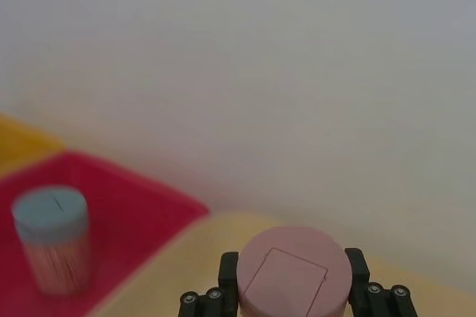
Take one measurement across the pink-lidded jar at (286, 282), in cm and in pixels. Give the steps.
Physical size ≈ 4.6 cm
Endpoints: (238, 284), (351, 280)
Size in the image = √((351 − 238)² + (284 − 280)²) = 113 px
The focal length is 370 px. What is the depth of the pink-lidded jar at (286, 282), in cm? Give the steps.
Distance = focal length × physical size / size in the image = 370 × 4.6 / 113 = 15.1 cm
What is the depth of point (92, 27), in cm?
38.0
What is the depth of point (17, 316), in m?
0.288
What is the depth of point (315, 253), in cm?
15.5
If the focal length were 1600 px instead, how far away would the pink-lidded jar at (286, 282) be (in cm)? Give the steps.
Distance = focal length × physical size / size in the image = 1600 × 4.6 / 113 = 65.1 cm
